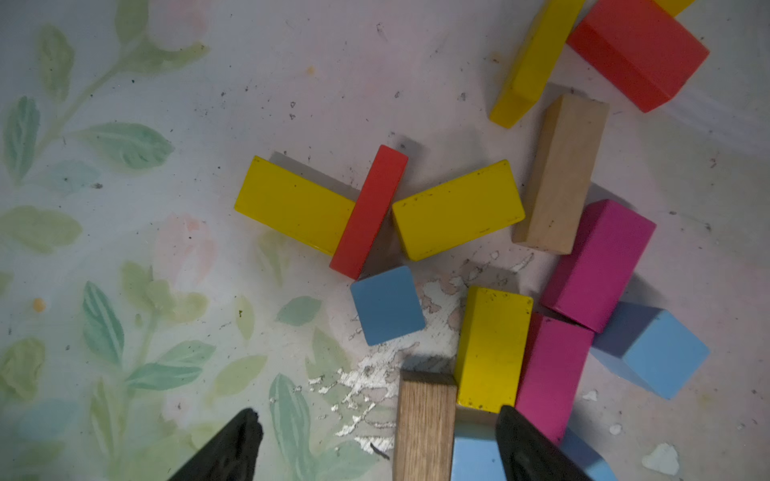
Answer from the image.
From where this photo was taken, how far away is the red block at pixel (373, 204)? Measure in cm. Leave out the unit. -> 13.1
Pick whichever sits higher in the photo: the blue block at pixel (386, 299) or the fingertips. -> the blue block at pixel (386, 299)
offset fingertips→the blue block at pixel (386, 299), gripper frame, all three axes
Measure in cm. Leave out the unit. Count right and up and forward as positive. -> [0.5, 1.2, 4.5]
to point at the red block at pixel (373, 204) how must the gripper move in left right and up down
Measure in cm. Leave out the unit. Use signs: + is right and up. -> [-0.2, 5.0]
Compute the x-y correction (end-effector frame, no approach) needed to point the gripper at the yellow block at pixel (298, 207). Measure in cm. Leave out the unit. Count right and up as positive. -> [-4.1, 4.5]
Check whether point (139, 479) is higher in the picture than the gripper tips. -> no
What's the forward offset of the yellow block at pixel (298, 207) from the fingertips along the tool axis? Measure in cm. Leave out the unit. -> 7.6
